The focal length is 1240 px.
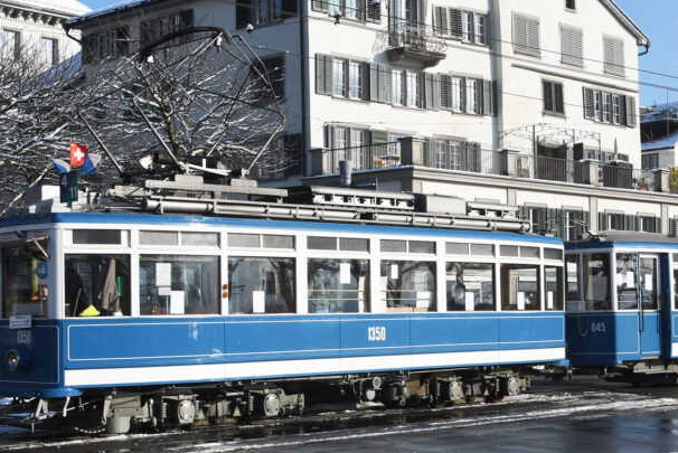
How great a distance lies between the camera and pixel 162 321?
16.0 meters

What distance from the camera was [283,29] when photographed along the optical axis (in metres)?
40.8

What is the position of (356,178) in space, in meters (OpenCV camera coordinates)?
(0.55, -1.53, 39.41)

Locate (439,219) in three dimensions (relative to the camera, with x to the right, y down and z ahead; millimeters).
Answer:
(1621, -109, 19998)

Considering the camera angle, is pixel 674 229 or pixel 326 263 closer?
pixel 326 263

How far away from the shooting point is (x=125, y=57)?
34.7 meters

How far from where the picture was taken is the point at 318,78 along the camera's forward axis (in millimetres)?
40000

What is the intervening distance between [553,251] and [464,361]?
10.9 ft

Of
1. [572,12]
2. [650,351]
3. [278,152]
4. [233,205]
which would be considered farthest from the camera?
[572,12]

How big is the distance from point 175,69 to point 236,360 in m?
19.7

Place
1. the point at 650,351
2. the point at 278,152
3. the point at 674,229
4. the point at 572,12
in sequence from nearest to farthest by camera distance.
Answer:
the point at 650,351, the point at 674,229, the point at 278,152, the point at 572,12

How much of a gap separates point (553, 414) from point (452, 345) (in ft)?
7.75

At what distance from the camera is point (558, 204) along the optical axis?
4360 centimetres

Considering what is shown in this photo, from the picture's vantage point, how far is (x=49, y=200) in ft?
52.7

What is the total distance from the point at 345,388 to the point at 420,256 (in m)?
2.41

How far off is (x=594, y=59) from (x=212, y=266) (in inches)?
1435

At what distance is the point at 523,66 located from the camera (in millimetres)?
46724

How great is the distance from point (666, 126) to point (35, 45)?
4572cm

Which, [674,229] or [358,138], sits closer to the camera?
[674,229]

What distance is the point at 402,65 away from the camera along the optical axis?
42821mm

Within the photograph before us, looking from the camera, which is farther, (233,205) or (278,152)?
(278,152)

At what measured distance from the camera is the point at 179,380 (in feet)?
52.9

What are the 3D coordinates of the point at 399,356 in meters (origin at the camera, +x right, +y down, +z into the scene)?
(0.94, 2.00, 19.08)
